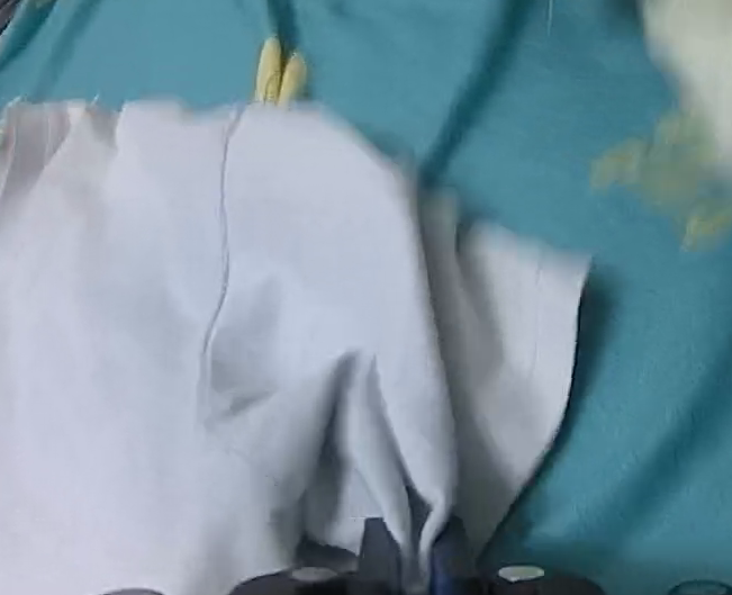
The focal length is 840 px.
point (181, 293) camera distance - 25.2 cm
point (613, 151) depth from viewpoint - 23.3 cm
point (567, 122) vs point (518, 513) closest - point (518, 513)
